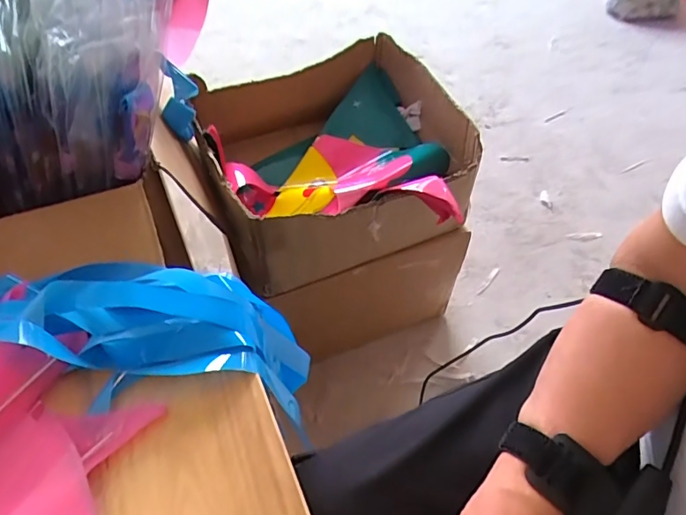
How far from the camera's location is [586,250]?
1.163m

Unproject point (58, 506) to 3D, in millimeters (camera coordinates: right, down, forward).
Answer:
(-201, 176, 347)

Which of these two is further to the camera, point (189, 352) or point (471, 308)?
point (471, 308)

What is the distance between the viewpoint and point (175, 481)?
363 mm

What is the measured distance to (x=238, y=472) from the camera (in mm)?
368

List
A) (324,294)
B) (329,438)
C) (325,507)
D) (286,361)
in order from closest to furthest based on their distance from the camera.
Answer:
(325,507), (286,361), (324,294), (329,438)

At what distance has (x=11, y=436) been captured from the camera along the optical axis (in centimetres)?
38.1

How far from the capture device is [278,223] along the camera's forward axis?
643 millimetres

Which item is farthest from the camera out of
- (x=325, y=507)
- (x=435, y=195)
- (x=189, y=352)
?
(x=435, y=195)

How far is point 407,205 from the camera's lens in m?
0.706

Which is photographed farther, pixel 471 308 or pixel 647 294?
pixel 471 308

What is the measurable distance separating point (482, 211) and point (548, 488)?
1.007 meters

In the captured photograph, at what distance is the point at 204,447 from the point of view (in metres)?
0.380

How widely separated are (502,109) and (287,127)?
737 mm

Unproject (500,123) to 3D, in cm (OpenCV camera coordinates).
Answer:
(45.9, -39.2, 143.7)

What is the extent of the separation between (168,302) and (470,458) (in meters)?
0.275

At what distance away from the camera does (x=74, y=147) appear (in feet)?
1.732

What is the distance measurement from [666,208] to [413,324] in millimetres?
737

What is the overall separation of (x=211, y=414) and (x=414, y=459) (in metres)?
0.164

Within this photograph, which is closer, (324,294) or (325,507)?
(325,507)

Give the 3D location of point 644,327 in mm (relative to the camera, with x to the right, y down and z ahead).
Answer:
(181, 42, 297)

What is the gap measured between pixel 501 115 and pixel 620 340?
127.7 cm

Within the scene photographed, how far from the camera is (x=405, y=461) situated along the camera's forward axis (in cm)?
37.3
